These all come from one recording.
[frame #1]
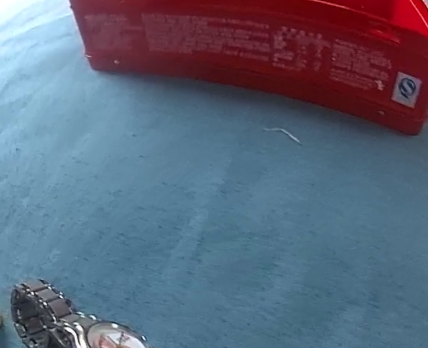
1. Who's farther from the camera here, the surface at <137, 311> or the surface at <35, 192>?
The surface at <35, 192> sits farther back.
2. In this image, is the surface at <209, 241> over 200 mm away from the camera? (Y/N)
N
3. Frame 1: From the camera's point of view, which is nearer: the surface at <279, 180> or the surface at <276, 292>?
The surface at <276, 292> is nearer.
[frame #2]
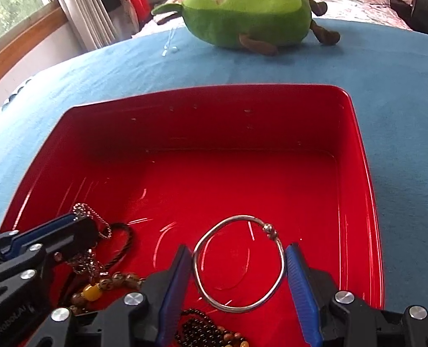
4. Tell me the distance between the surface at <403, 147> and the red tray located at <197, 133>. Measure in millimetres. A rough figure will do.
Around 187 mm.
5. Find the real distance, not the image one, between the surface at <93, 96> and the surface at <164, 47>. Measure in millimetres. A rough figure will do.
They're about 150 mm apart.
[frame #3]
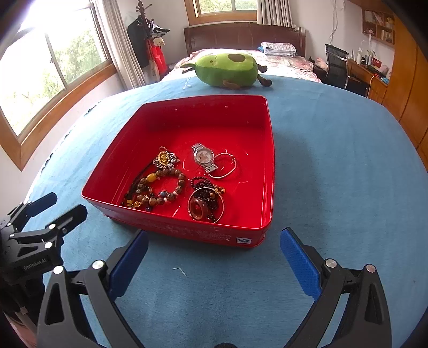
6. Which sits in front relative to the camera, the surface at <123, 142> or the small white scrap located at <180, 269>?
The small white scrap located at <180, 269>, I think.
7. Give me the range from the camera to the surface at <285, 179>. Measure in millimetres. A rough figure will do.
226 mm.
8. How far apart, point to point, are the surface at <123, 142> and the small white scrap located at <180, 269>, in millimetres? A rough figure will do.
Around 236 mm, point to point.
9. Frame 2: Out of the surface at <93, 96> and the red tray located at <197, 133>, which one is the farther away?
The more distant is the surface at <93, 96>.
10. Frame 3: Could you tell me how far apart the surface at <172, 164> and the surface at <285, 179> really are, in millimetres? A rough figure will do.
About 180 mm apart.
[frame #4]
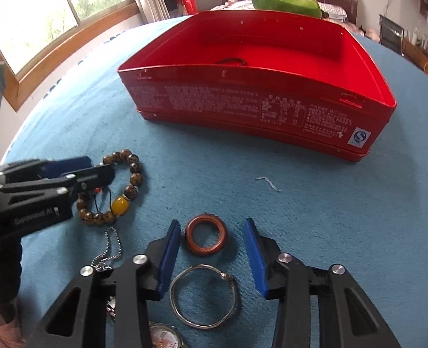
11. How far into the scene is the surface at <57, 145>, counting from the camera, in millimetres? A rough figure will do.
Its depth is about 214 mm.
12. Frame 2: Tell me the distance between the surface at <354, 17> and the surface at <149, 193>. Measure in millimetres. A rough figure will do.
About 1530 mm apart.
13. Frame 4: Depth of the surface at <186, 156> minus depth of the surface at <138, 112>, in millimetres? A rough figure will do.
I'd say -28 mm.
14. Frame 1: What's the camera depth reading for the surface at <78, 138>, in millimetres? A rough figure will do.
I'd estimate 199 mm.
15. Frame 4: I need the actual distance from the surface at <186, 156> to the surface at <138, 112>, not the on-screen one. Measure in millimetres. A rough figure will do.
I'd say 87 mm.
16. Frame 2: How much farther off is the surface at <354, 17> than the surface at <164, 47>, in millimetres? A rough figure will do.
Estimated 697 mm.
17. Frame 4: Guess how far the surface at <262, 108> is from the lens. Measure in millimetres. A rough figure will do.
Around 130 mm.
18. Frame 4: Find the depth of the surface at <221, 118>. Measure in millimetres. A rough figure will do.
It's 157 mm away.
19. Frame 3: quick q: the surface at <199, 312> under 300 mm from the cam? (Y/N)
Y
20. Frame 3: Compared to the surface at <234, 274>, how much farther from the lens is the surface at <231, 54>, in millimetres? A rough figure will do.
The gap is 194 mm.
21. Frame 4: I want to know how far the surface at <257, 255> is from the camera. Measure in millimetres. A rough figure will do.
I'd say 84 mm.
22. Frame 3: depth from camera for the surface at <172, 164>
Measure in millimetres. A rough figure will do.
The depth is 267 mm.
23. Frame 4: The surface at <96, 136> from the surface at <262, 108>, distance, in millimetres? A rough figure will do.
Around 198 mm.
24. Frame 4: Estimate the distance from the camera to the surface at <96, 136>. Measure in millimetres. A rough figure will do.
199 mm, roughly.
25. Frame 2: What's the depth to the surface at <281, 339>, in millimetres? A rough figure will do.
Somewhere near 129 mm.
